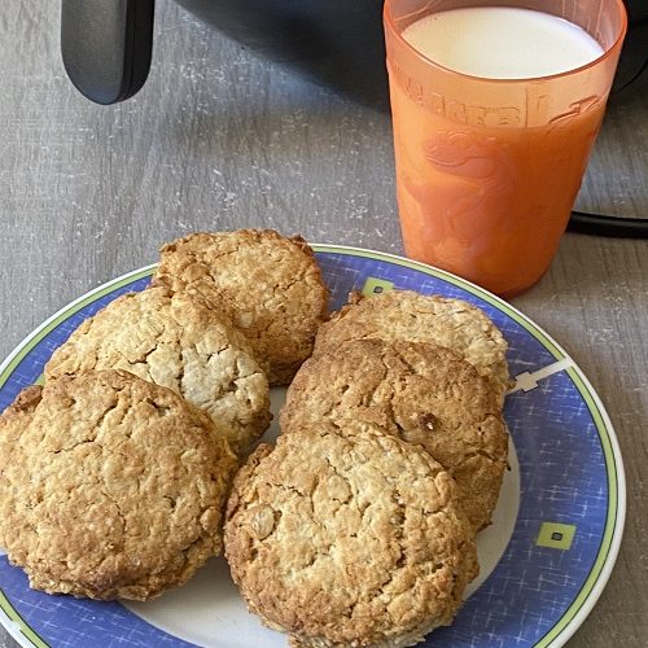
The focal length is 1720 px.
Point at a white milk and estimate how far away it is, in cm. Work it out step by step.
Position in the image: (502, 43)
Edge pixels: (403, 35), (600, 48)
Size in pixels = sqrt((600 - 403)**2 + (48 - 35)**2) = 197 px
Actual size ~ 7.1 cm
Depth = focal length * actual size / size in pixels = 1720 * 7.1 / 197 = 62.0 cm
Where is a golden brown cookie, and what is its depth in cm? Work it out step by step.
Position in the image: (412, 407)
Edge pixels: (309, 360), (506, 454)
Size in pixels = sqrt((506 - 309)**2 + (454 - 360)**2) = 218 px
Actual size ~ 7.0 cm
Depth = focal length * actual size / size in pixels = 1720 * 7.0 / 218 = 55.2 cm
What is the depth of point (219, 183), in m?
0.718
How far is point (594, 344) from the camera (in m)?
0.648
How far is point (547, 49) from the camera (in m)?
0.613
